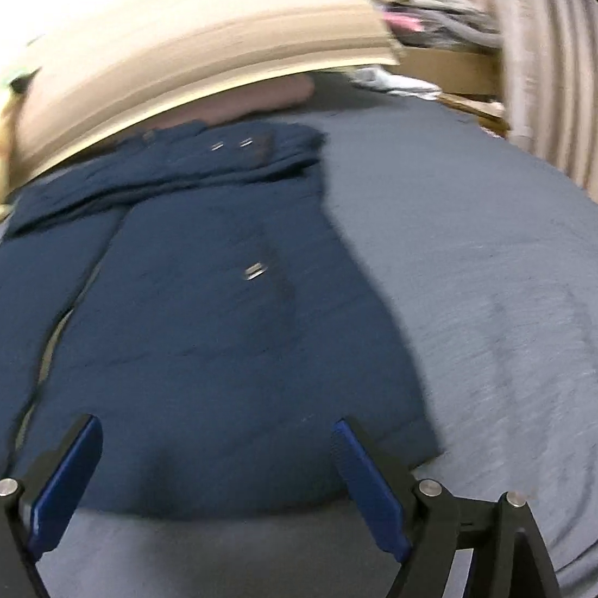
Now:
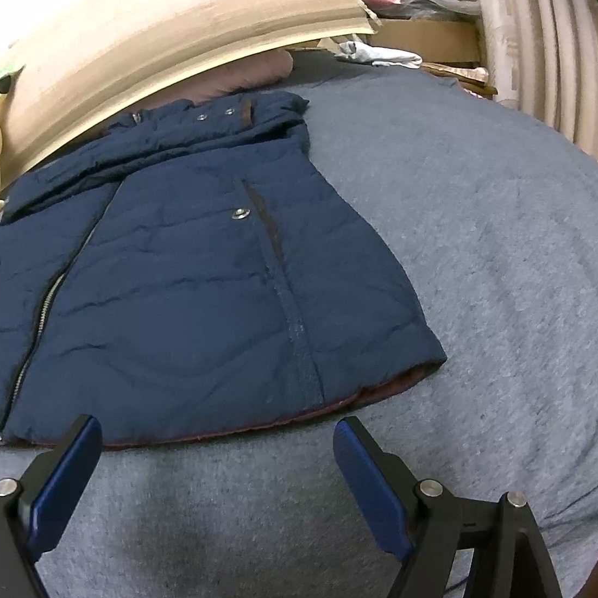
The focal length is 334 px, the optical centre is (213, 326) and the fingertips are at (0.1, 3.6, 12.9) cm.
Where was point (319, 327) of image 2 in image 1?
[324, 419]
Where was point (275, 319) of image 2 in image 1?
[281, 405]
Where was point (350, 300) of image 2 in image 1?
[356, 389]
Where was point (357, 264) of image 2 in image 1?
[365, 339]
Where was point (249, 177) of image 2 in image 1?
[261, 223]
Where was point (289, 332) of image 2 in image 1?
[295, 426]
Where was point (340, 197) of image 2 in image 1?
[353, 260]
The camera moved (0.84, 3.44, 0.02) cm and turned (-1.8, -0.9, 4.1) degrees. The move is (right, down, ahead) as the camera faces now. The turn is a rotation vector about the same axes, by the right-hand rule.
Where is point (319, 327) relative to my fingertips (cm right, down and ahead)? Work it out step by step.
Match in image 1: (324, 419)
Lens distortion: too large to triangulate
Depth by eye ≈ 15.4 cm
Right of the camera = (x - centre x) * depth / focal length = (319 - 213) * 15.4 / 334 = 4.9 cm
Down from the camera = (y - centre y) * depth / focal length = (327 - 326) * 15.4 / 334 = 0.0 cm
Offset = (right, down, depth) - fingertips = (4.9, 0.0, 15.4) - (0.1, 3.6, 12.9) = (4.8, -3.6, 2.5) cm
Is that point where the fingertips would close? no
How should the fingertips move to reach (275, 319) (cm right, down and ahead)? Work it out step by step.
Match in image 1: (281, 405)
Lens distortion: small
Without the rotation = (281, 405) rotated by (1.8, 0.9, -4.1) degrees = (291, 389)
Shift in y = 389 - 319 = 70 px
Pixels from centre = 389 - 326 = 63 px
Depth = (focal length * move down - pixels from centre * move ahead) / shift = (334 * 3.44 - 63 * 0.02) / 70 = (1148.96 - 1.26) / 70 = 1147.7 / 70 = 16.4 cm
Right of the camera = (x - centre x) * depth / focal length = (275 - 213) * 16.4 / 334 = 3.0 cm
Down from the camera = (y - centre y) * depth / focal length = (319 - 326) * 16.4 / 334 = -0.3 cm
Offset = (right, down, depth) - fingertips = (3.0, -0.3, 16.4) - (0.1, 3.6, 12.9) = (2.9, -3.9, 3.5) cm
Is that point where the fingertips would close? no
